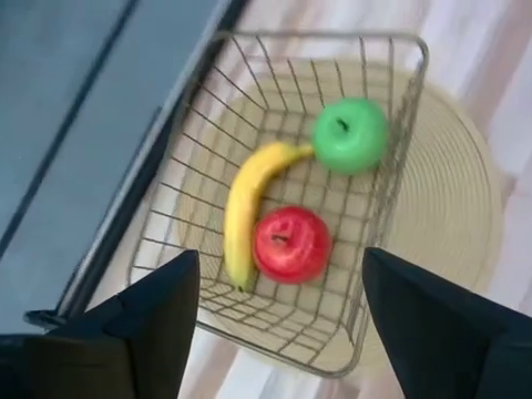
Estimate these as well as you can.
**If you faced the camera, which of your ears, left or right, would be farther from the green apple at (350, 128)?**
right

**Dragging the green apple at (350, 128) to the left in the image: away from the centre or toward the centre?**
toward the centre

